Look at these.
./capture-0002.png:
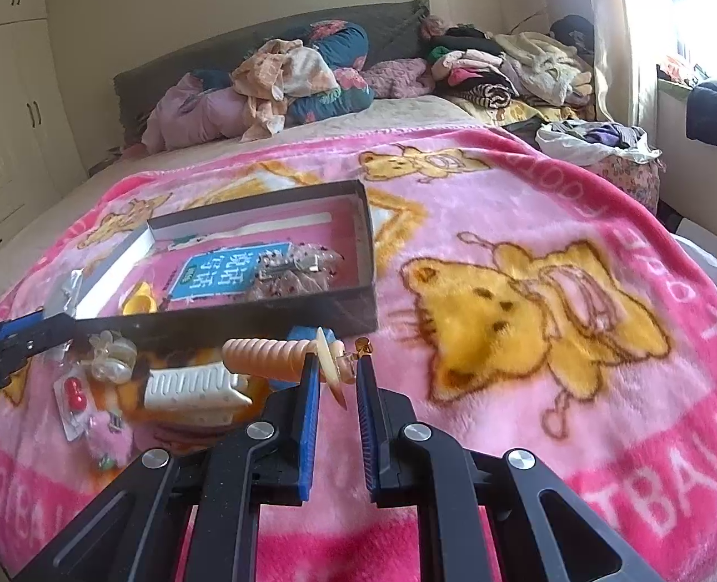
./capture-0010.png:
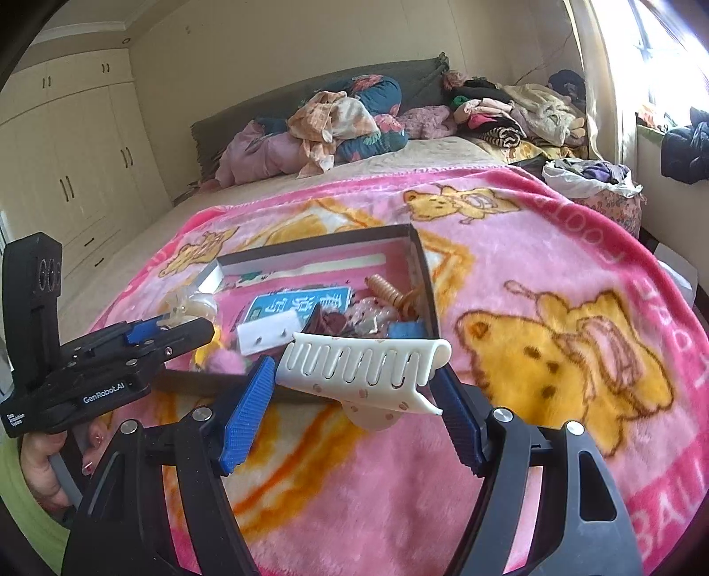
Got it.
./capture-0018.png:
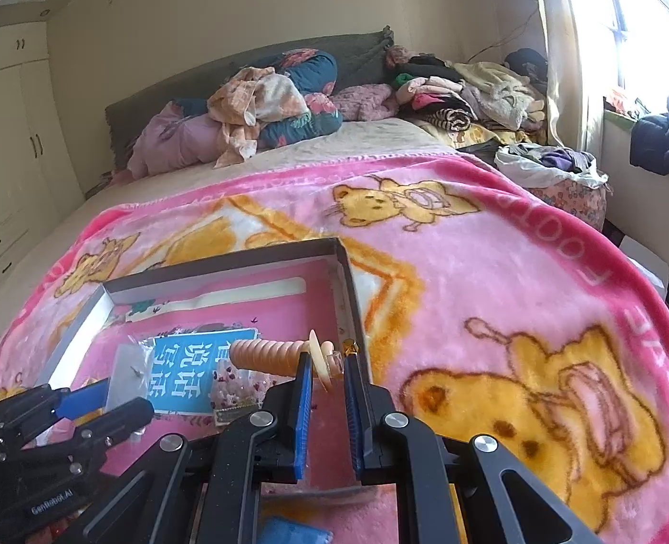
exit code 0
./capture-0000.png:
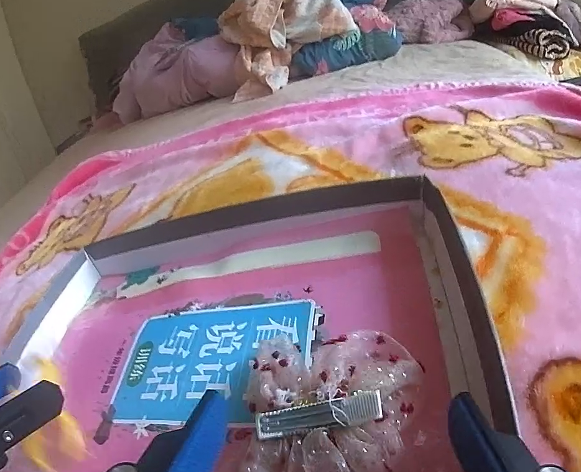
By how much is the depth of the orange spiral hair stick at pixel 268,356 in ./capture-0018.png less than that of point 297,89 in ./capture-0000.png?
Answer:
31.4 inches
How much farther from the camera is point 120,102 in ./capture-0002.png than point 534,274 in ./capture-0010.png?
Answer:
57.2 inches
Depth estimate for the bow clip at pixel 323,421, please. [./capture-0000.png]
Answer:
4.8 inches
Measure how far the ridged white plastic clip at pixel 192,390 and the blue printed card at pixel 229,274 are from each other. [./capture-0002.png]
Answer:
6.2 inches
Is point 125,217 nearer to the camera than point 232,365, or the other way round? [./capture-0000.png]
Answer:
point 232,365
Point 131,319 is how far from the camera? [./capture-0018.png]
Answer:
10.9 inches
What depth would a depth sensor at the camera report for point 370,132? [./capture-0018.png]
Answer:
41.9 inches
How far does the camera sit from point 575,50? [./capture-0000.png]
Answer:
40.2 inches
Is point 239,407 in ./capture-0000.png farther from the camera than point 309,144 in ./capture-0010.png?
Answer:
no
